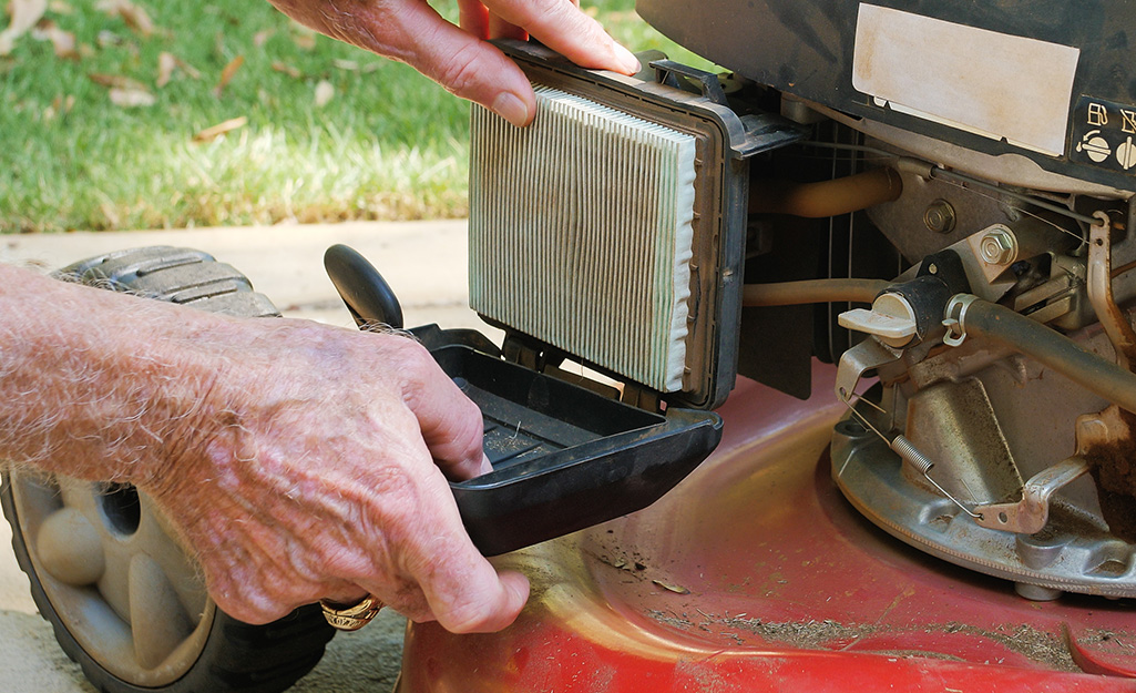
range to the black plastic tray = 0.654 meters.
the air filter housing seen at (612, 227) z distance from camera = 0.699 meters.
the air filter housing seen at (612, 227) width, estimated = 0.116 meters.
